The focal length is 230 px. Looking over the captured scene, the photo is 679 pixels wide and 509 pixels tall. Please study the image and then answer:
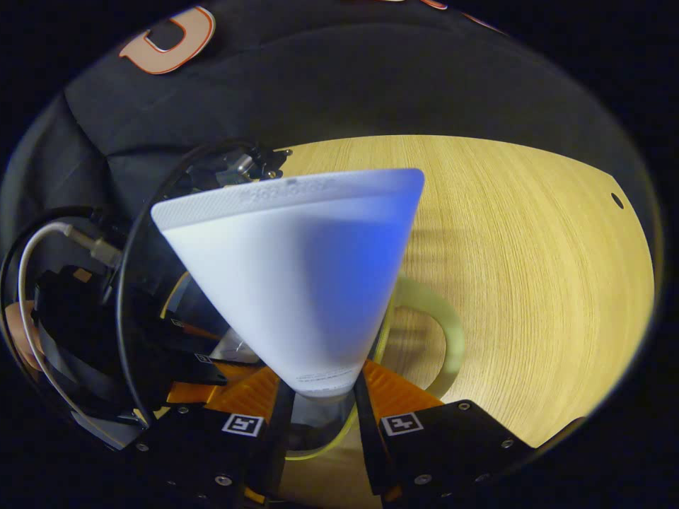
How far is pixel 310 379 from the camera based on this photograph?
9.1cm

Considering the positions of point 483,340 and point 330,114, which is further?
point 330,114

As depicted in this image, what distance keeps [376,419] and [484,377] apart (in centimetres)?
18.8

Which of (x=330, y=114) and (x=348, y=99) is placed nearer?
(x=348, y=99)

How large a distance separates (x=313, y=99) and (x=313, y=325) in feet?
1.468

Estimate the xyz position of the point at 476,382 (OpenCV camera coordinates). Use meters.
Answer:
(0.150, 0.151, 0.169)

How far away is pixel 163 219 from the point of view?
0.134ft

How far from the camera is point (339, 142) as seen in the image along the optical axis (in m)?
0.450

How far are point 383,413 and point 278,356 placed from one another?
0.054 metres

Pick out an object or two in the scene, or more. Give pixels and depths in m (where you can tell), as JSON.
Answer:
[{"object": "table", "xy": [537, 282]}, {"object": "white tube", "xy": [289, 282], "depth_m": 0.054}]

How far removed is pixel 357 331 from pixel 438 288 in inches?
7.74

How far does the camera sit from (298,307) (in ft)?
0.195

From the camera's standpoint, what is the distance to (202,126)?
37.1 centimetres

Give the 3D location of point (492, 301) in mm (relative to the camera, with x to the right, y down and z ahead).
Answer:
(178, 59, 212)

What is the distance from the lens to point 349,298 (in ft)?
0.203

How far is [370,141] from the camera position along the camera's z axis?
0.426 metres

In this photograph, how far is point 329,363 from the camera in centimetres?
8.2

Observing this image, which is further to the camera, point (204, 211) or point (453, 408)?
point (453, 408)
